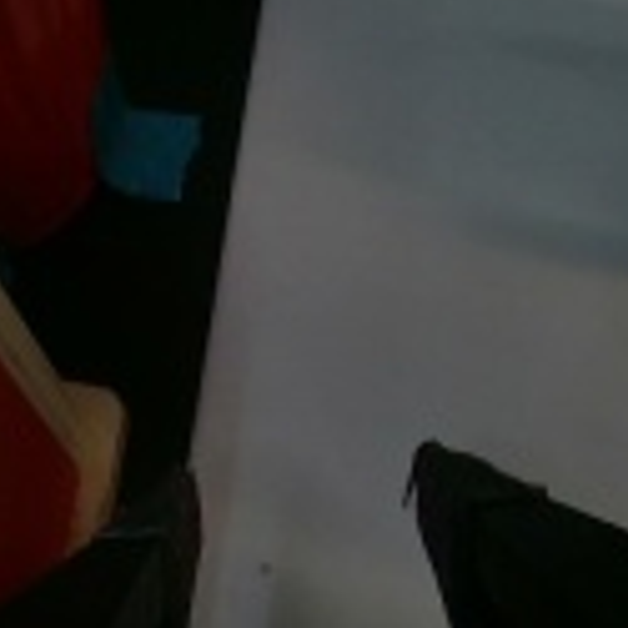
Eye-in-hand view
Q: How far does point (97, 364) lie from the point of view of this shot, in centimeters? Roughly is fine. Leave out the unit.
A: 21
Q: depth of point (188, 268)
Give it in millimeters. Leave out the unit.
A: 214
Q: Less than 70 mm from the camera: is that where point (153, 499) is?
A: No.
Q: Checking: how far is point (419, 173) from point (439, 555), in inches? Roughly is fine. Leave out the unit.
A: 4
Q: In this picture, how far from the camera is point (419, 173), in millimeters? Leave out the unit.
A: 219
